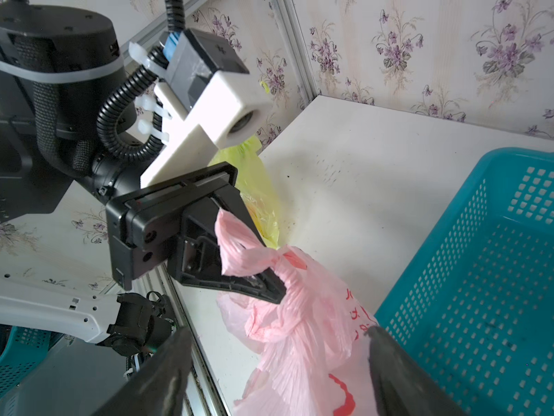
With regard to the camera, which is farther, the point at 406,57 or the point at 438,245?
the point at 406,57

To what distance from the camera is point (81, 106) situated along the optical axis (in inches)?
5.77

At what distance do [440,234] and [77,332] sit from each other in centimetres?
55.4

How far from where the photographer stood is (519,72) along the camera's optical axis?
1.387ft

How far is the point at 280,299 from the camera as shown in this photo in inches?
5.68

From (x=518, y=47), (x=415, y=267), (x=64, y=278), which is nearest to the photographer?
(x=415, y=267)

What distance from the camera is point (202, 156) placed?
6.10 inches

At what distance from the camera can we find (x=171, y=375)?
7.9cm

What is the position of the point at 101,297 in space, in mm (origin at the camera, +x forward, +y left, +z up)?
(398, 301, -143)

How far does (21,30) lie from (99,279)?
29.66 inches

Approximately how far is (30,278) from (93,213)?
0.693 feet

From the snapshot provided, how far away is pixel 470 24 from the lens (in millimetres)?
426

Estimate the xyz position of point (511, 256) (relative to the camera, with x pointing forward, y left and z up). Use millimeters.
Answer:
(347, -348, -67)

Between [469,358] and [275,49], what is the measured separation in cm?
80.5

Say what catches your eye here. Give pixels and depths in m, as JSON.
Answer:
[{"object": "bag", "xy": [301, 325], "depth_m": 0.150}]

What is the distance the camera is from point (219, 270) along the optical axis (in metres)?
0.164

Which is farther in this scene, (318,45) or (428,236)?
(318,45)

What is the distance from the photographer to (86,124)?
6.10 inches
